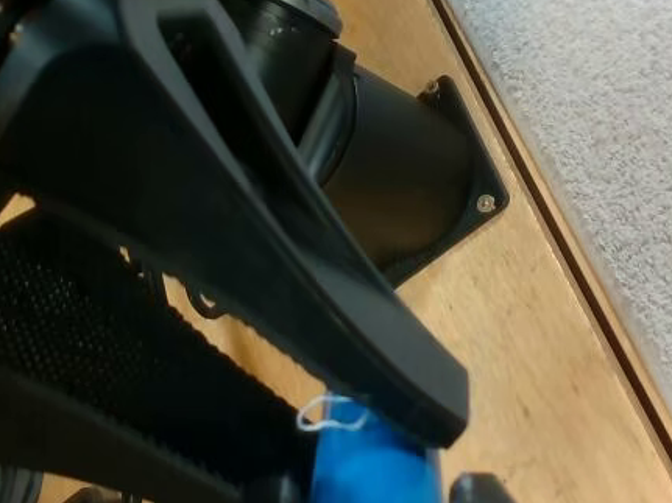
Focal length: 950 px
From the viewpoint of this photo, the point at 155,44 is 11 cm away.
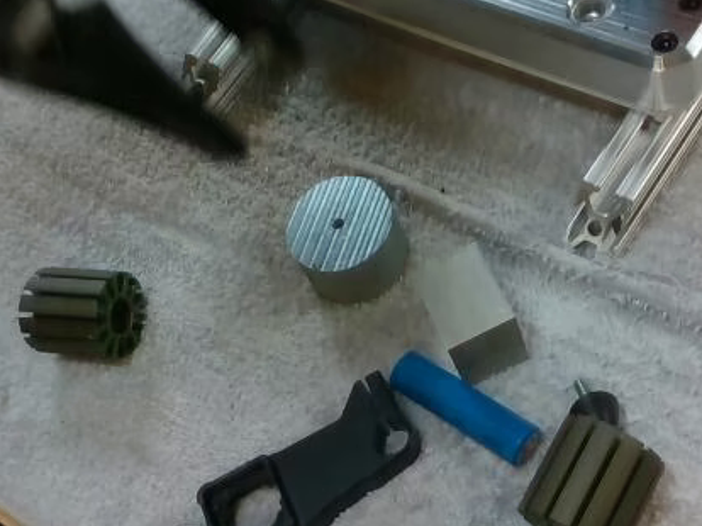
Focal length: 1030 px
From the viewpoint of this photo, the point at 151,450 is 46 cm away.
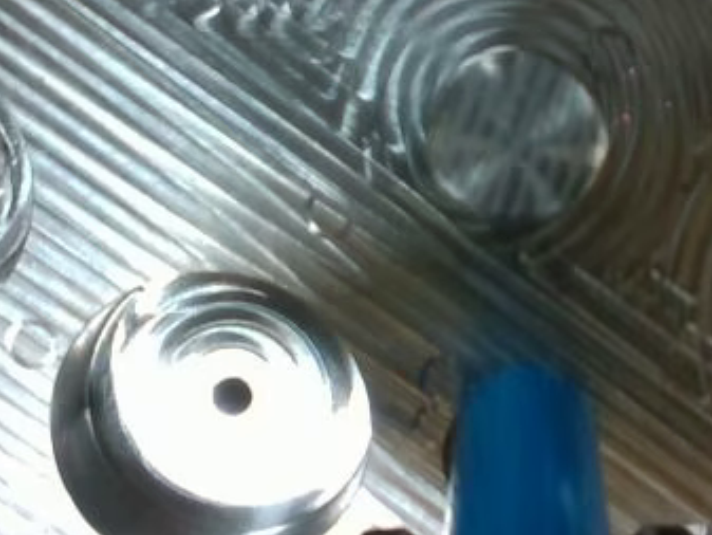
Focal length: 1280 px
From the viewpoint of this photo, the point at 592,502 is 13 cm away.
